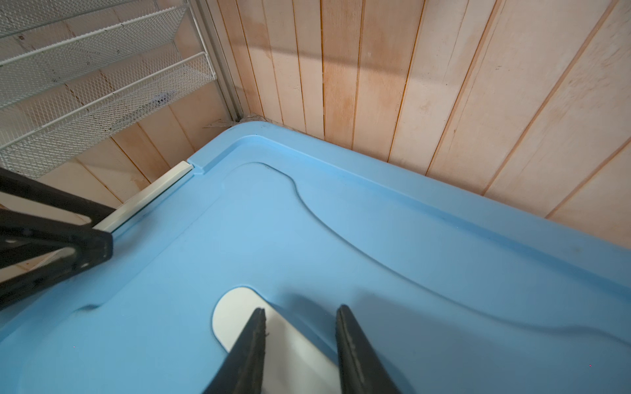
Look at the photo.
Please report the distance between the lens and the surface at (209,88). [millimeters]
around 547 mm
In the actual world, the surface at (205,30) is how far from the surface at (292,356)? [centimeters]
around 57.5 cm
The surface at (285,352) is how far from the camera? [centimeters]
around 9.0 cm
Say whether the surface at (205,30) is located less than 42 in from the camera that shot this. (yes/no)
yes
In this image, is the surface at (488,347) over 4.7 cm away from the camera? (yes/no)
yes
